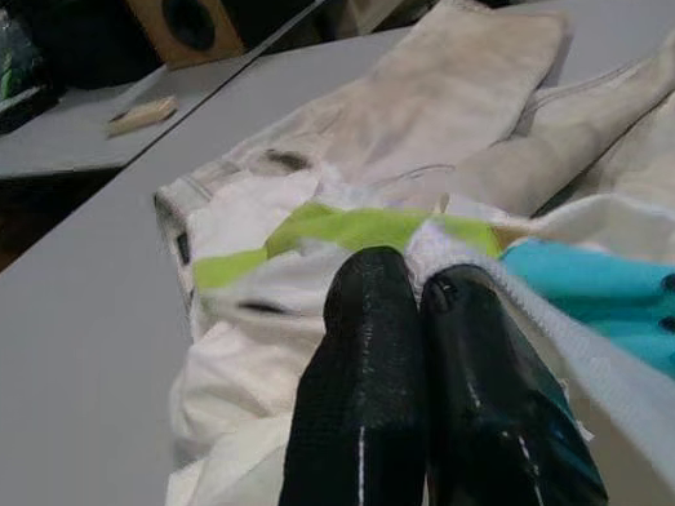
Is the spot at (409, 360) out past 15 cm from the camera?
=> no
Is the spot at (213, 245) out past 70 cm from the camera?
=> no
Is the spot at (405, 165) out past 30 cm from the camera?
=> yes
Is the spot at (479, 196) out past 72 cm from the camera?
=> no
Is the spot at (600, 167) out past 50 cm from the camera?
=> no
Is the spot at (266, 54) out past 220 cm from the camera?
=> no
